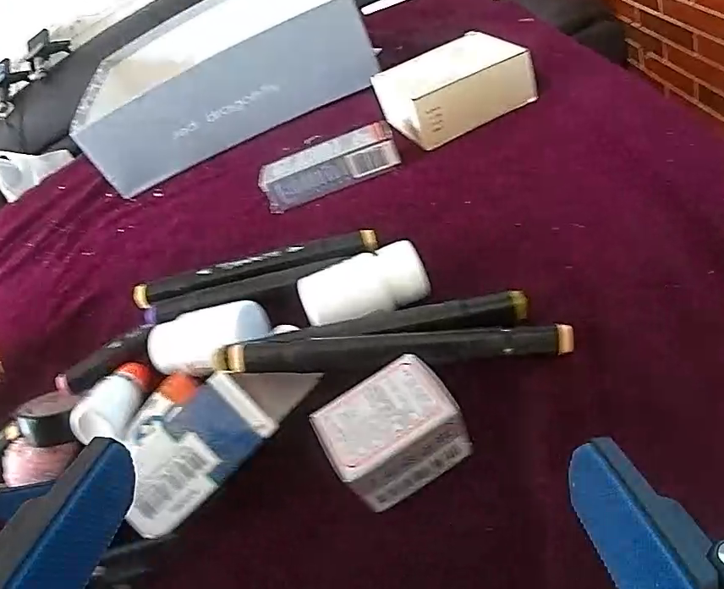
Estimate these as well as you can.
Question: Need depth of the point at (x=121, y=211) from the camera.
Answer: 46.9 cm.

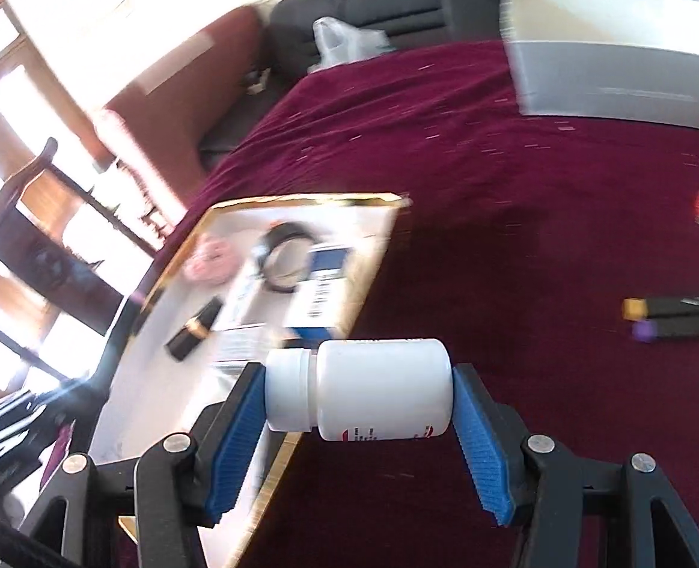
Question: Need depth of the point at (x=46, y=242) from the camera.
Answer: 56.8 cm.

